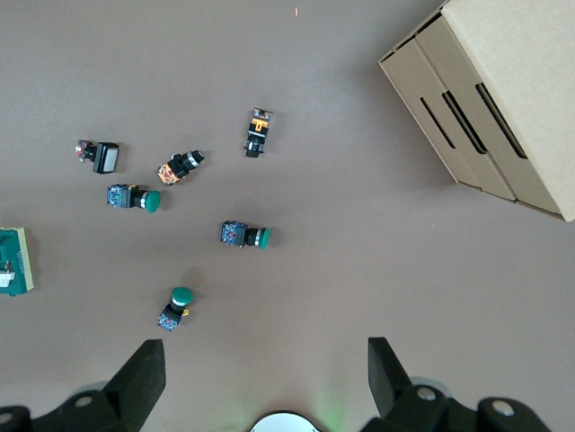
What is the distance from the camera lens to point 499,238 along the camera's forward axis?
23.97 inches

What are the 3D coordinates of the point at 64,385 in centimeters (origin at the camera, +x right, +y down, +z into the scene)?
(-46.0, 34.3, 70.3)

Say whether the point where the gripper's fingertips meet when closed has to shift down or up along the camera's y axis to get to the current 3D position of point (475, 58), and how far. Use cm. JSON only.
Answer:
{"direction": "up", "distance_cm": 20.2}

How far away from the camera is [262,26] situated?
533mm

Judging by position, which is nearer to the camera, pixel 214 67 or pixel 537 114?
pixel 537 114

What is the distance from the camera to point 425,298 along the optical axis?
64.0 cm

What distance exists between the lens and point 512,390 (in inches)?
26.99

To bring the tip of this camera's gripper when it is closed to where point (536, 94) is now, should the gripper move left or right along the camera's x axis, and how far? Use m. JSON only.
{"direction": "right", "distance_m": 0.236}

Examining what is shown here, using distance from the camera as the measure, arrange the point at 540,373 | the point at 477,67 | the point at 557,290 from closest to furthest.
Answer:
1. the point at 477,67
2. the point at 557,290
3. the point at 540,373

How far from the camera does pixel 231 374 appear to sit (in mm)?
690

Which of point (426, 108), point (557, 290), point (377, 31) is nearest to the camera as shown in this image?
point (426, 108)

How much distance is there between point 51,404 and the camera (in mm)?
715

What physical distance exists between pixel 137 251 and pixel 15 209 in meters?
0.23

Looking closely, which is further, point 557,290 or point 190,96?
point 557,290

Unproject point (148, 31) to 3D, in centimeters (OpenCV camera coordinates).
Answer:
(-22.0, -29.0, 53.7)

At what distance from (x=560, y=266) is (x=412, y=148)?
350 mm

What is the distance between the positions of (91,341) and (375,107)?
0.69 metres

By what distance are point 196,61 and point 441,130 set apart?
387mm

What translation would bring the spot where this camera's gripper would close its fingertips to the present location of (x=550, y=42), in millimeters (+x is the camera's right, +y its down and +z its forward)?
(239, -213, 139)

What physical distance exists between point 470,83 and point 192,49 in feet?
1.34

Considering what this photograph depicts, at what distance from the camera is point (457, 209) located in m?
0.60

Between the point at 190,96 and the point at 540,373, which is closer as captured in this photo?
the point at 190,96

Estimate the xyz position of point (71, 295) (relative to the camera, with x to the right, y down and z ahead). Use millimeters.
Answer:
(-413, 148, 653)

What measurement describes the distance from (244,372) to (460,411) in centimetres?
65.0

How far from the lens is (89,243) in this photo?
2.055 ft

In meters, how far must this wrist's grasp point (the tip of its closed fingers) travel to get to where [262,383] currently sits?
0.60

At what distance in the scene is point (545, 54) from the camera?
305 millimetres
